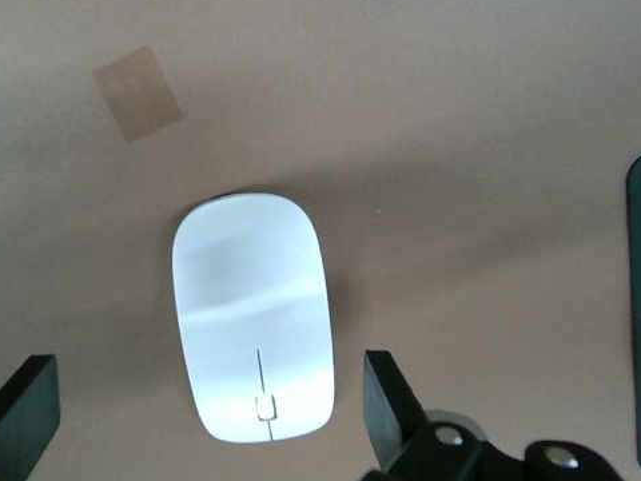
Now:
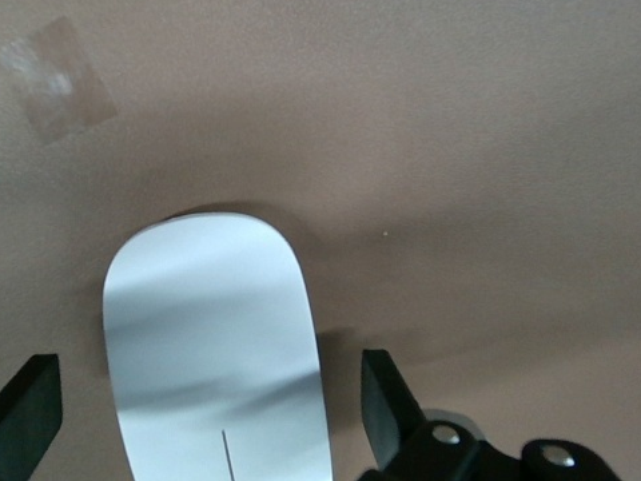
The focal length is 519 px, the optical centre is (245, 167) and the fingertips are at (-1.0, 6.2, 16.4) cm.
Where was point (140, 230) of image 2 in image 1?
[198, 205]
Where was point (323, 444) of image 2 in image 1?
[328, 346]
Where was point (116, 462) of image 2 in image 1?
[176, 358]
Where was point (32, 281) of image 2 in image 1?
[114, 241]
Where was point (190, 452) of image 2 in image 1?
[232, 361]
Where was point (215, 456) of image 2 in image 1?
[250, 363]
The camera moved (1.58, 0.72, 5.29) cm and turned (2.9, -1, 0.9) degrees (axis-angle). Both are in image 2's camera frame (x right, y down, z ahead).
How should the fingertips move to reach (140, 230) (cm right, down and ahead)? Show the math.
Match in image 1: (198, 205)
Lens distortion: small
Corrected for the turn = (198, 205) rotated by (-2.9, 1, -0.9) degrees = (208, 232)
Disparity in x = 208 - 140 = 68 px
Pixels from centre = 208 - 245 = -37 px
Depth = (focal length · move right - pixels from centre · move ahead) / disparity = (519 · 1.58 - (-37) · 5.29) / 68 = (820.02 - (-195.73)) / 68 = 1015.75 / 68 = 14.9 cm
Right of the camera = (x - centre x) · depth / focal length = (140 - 245) · 14.9 / 519 = -3.0 cm
Down from the camera = (y - centre y) · depth / focal length = (230 - 167) · 14.9 / 519 = 1.8 cm
From the fingertips = (right, down, depth) - fingertips = (-3.0, 1.8, 14.9) - (-1.0, 6.2, 16.4) = (-2.0, -4.4, -1.5) cm
If I closed now, would that point be between the fingertips? no
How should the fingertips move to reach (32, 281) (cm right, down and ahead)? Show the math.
Match in image 1: (114, 241)
Lens distortion: small
Corrected for the turn = (114, 241) rotated by (-2.9, 1, -0.9) degrees = (124, 270)
Disparity in x = 124 - 32 = 92 px
Pixels from centre = 124 - 245 = -121 px
Depth = (focal length · move right - pixels from centre · move ahead) / disparity = (519 · 1.58 - (-121) · 5.29) / 92 = (820.02 - (-640.09)) / 92 = 1460.11 / 92 = 15.9 cm
Right of the camera = (x - centre x) · depth / focal length = (32 - 245) · 15.9 / 519 = -6.5 cm
Down from the camera = (y - centre y) · depth / focal length = (281 - 167) · 15.9 / 519 = 3.5 cm
From the fingertips = (right, down, depth) - fingertips = (-6.5, 3.5, 15.9) - (-1.0, 6.2, 16.4) = (-5.5, -2.7, -0.5) cm
If I closed now, would that point be between the fingertips? no
